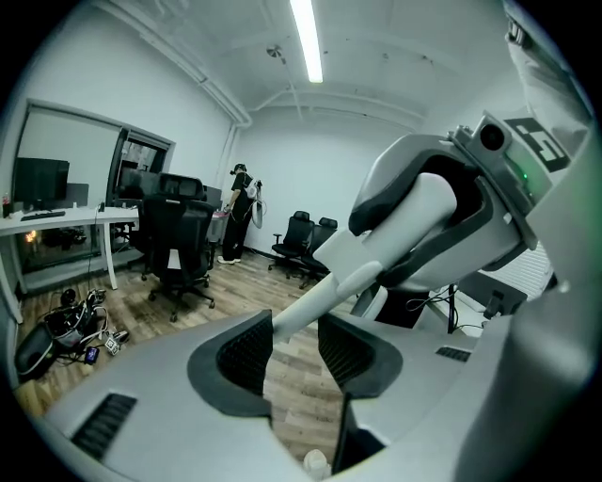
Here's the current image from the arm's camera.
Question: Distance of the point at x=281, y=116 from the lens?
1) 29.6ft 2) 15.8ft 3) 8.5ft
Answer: 3)

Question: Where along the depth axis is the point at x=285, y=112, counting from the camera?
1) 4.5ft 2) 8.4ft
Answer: 2)

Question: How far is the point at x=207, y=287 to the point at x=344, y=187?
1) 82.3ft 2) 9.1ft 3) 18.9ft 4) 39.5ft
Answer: 2)

